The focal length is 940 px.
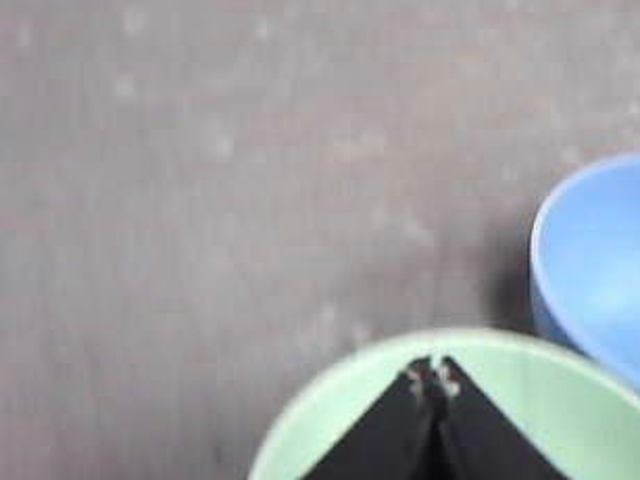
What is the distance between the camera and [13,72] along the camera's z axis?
58.2 cm

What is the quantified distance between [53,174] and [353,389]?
0.254m

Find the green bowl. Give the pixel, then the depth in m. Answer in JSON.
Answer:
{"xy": [582, 445], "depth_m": 0.338}

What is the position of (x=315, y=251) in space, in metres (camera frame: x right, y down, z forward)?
(-0.002, 0.006, 0.480)

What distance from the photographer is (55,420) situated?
0.410 m

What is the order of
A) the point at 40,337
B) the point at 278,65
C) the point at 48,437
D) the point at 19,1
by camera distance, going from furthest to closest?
the point at 19,1
the point at 278,65
the point at 40,337
the point at 48,437

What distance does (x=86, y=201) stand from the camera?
1.653 feet

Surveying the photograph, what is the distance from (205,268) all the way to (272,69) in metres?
0.171

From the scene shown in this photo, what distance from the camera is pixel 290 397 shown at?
41.7cm

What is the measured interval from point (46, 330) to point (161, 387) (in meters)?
0.062

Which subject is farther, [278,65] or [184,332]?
[278,65]

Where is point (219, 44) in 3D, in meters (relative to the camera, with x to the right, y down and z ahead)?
(-0.063, -0.124, 0.608)

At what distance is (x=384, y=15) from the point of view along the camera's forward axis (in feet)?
2.101

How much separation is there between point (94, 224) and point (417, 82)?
216mm

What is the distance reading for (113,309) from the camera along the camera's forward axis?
0.452 meters

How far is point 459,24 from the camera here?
0.634 meters

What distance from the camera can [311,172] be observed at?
523 mm

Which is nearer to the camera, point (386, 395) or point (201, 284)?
point (386, 395)
